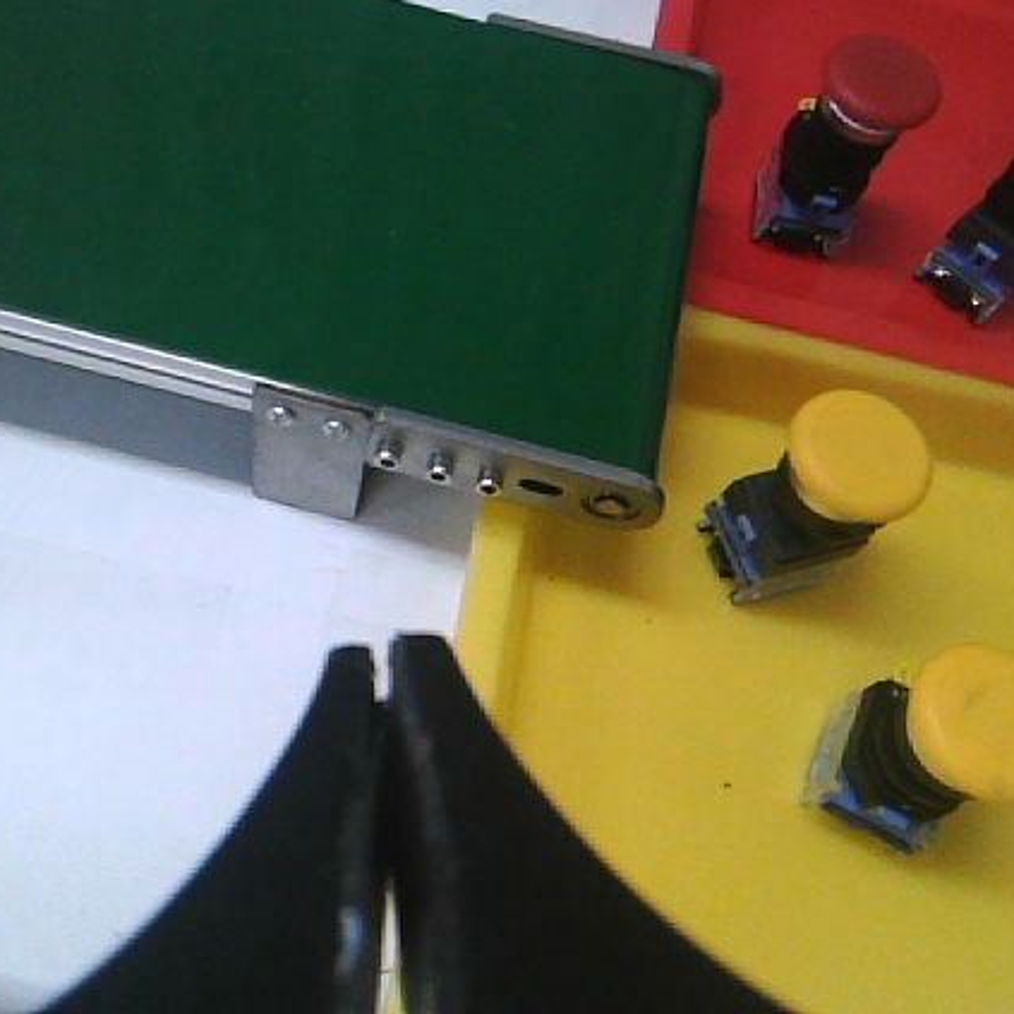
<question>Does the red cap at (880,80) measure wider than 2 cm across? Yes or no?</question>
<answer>yes</answer>
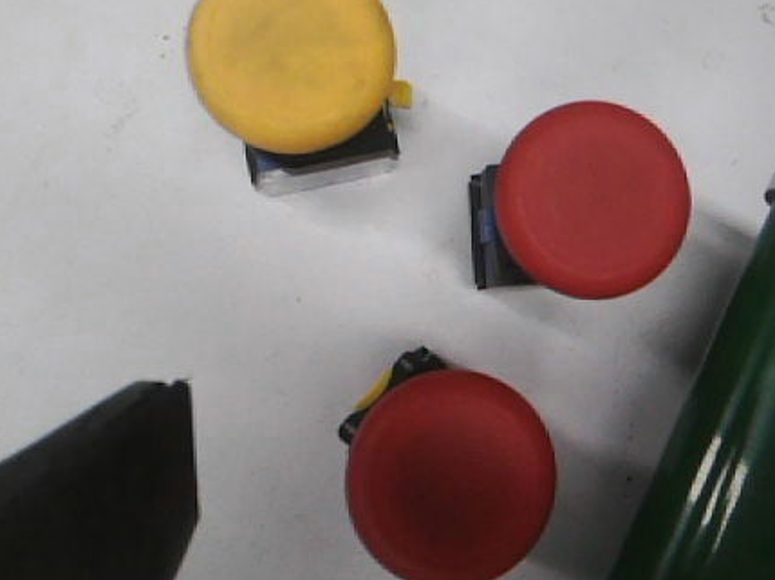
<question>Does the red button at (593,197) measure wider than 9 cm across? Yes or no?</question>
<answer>no</answer>
